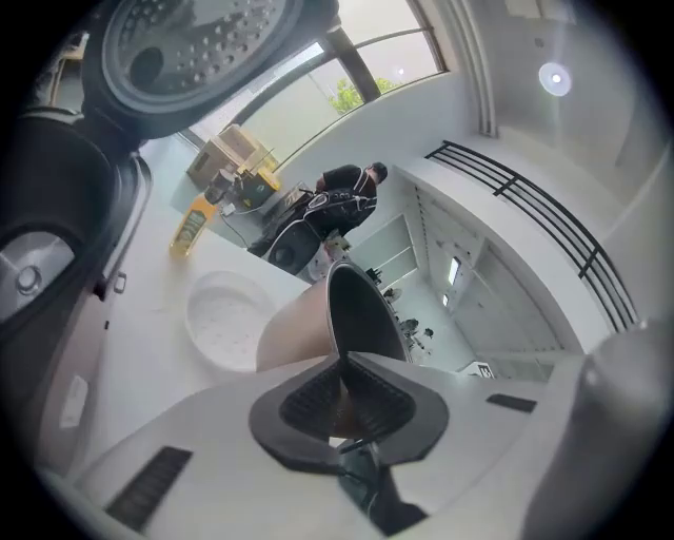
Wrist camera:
Q1. Need depth of the white perforated steamer tray at (225, 323) from the camera. I need it in m. Roughly is fine.
A1. Approximately 0.3 m

Q2. Is pixel (301, 148) or pixel (345, 244) the nearer one?
A2. Pixel (301, 148)

Q3. For this image, determine the depth of pixel (314, 171). I need it in m. Roughly is fine.
A3. Approximately 2.3 m

Q4. Checking: how far is pixel (225, 235) from my camera right now? I need it in m. Roughly is fine.
A4. Approximately 1.4 m

Q5. Find the depth of pixel (373, 266). I need it in m. Roughly is fine.
A5. Approximately 4.8 m

Q6. Estimate the camera's range to pixel (353, 249). I need it in m. Roughly is fine.
A6. Approximately 3.9 m

Q7. Between pixel (225, 235) and the white perforated steamer tray at (225, 323), how far is it? I need it in m. Roughly is fine.
A7. Approximately 1.6 m

